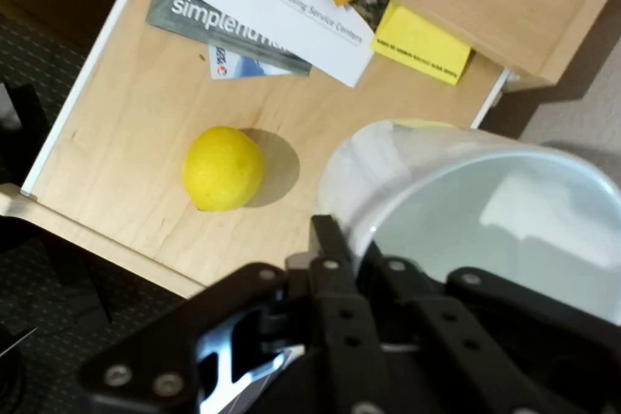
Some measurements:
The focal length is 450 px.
Operator: Looking at this picture, how long is the yellow packet?
Robot: Along its longest axis, the yellow packet measures 9 cm.
Operator: Range to the lemon?
Robot: Looking through the camera, the lemon is about 37 cm away.
Operator: Give the depth of the open top drawer relative to the camera.
Robot: The distance from the camera to the open top drawer comes out to 42 cm.
